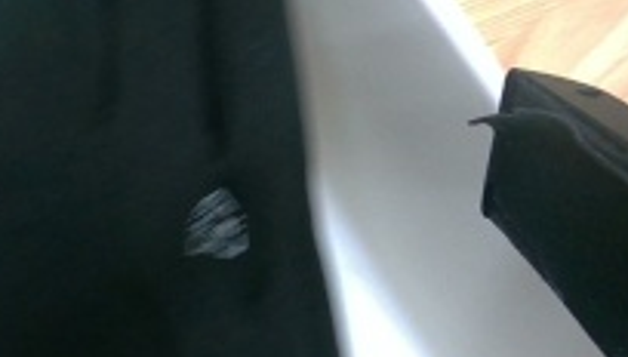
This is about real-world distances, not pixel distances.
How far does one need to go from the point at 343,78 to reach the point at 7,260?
0.375ft

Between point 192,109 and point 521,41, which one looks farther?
point 521,41

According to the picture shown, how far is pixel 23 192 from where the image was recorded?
0.644ft

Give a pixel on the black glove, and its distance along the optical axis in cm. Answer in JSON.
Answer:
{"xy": [152, 213], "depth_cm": 20.6}

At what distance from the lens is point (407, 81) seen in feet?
0.590

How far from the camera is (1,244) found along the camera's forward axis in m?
0.191

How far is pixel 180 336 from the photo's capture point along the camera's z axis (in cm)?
20.1

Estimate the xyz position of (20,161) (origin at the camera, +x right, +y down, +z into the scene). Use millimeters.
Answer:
(-92, -5, 198)

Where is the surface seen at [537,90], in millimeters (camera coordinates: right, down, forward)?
(30, -12, 99)

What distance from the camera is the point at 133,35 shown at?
213 millimetres

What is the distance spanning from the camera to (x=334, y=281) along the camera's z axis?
0.757 feet

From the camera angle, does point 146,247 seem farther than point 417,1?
Yes

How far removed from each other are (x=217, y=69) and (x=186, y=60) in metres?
0.011

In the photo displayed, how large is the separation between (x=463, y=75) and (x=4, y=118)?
0.450ft

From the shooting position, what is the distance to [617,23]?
295mm

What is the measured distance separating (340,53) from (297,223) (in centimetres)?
5.6

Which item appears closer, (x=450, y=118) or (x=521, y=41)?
(x=450, y=118)

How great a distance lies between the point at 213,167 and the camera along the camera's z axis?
0.214 metres
